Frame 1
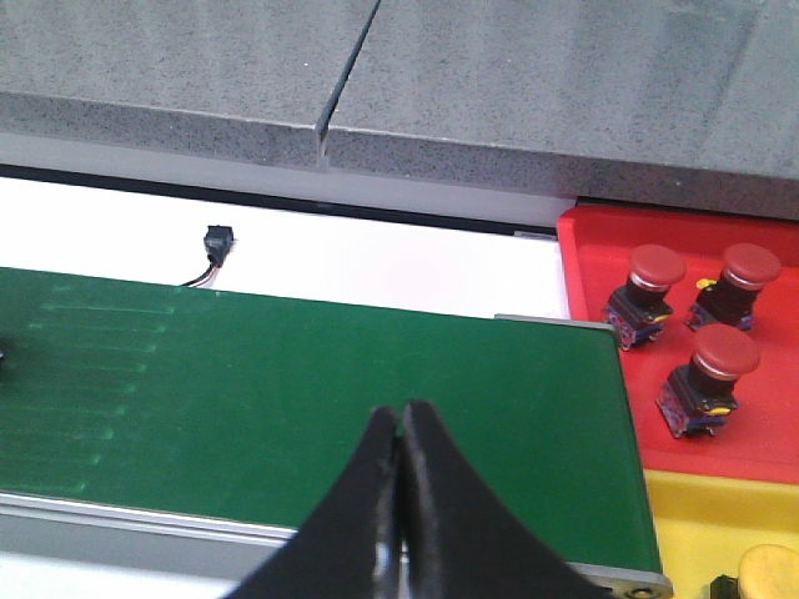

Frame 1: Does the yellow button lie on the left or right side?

right

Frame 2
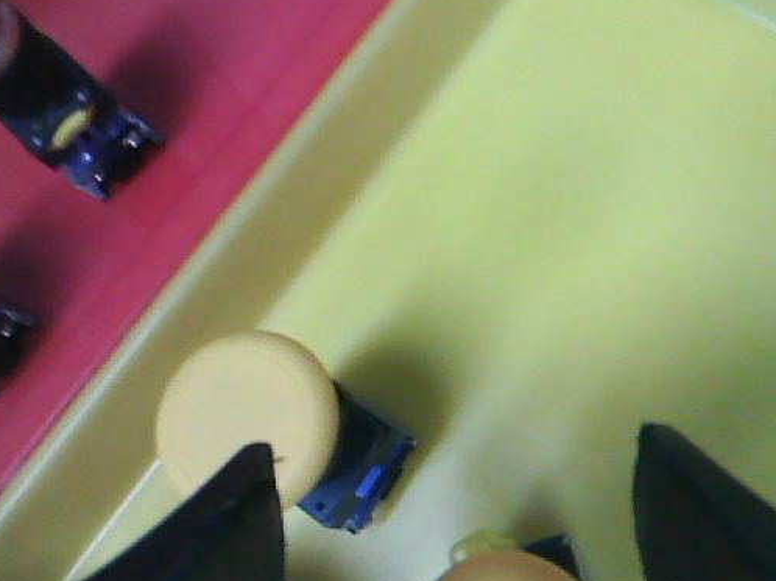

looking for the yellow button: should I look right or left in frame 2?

left

